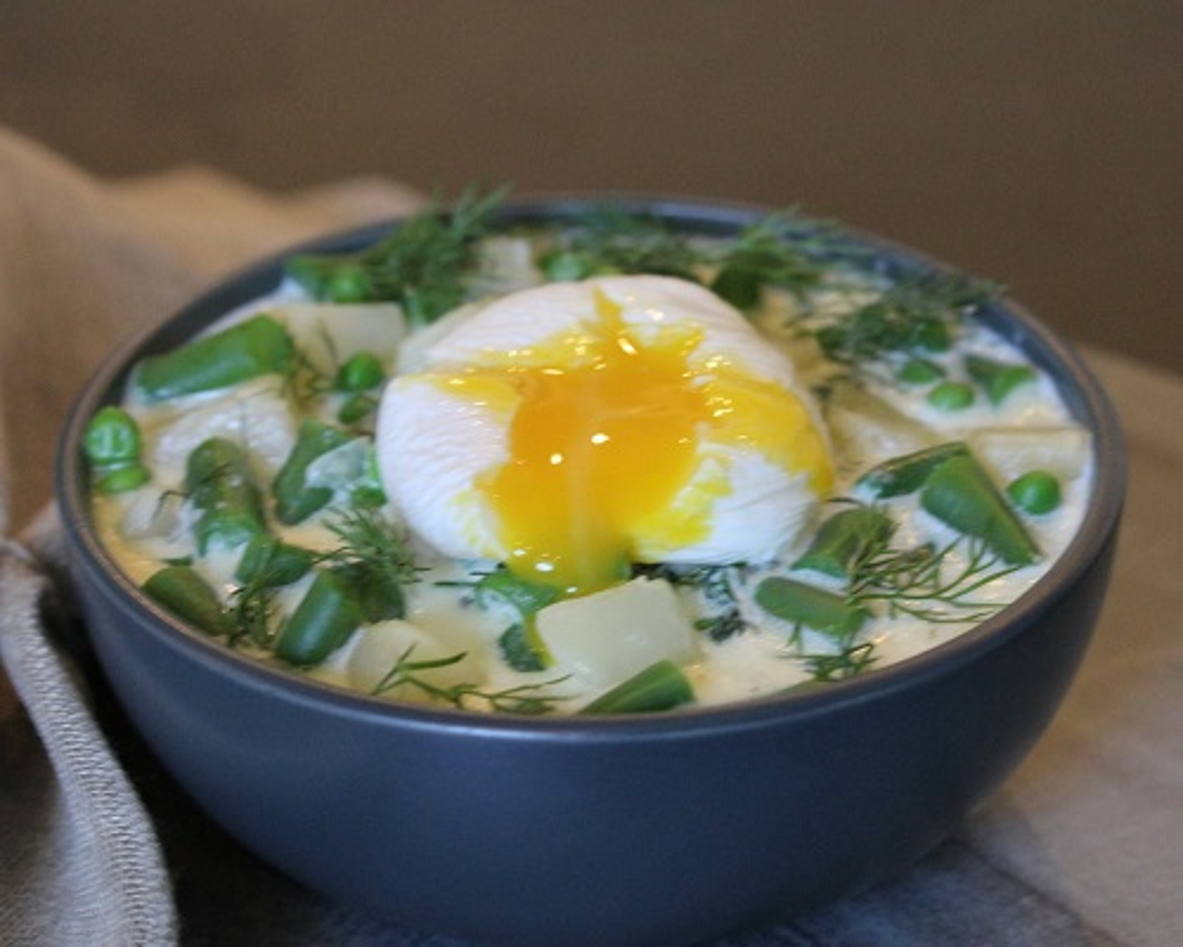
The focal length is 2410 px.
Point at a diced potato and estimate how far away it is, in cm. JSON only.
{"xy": [221, 420], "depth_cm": 37.7}
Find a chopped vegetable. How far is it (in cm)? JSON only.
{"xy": [978, 510], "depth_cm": 34.4}
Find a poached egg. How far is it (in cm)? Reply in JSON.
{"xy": [604, 436], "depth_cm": 34.2}
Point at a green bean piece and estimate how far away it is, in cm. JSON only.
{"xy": [218, 361], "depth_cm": 38.9}
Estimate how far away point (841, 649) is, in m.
0.328
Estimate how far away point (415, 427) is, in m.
0.350
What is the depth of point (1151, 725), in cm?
38.5
